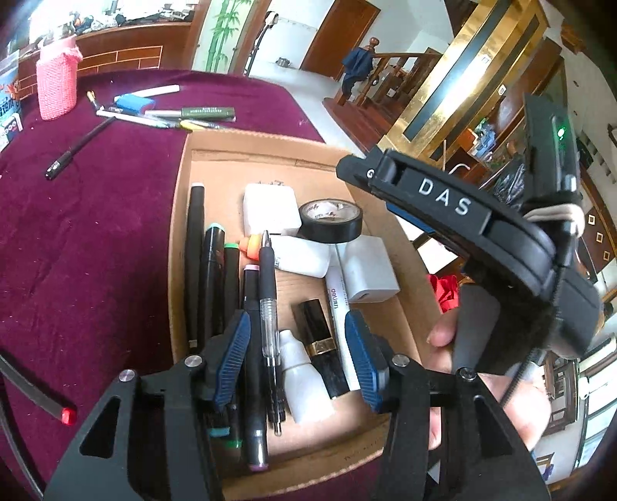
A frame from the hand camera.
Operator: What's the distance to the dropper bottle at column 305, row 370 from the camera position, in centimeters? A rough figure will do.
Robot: 14 centimeters
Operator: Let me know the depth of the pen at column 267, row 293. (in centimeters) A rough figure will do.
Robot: 16 centimeters
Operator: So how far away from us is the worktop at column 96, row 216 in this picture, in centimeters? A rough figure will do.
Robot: 16 centimeters
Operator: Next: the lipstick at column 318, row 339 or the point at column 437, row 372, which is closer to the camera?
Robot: the point at column 437, row 372
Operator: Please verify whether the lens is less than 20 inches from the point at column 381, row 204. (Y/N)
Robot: Y
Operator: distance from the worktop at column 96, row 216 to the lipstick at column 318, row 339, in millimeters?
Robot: 219 millimeters
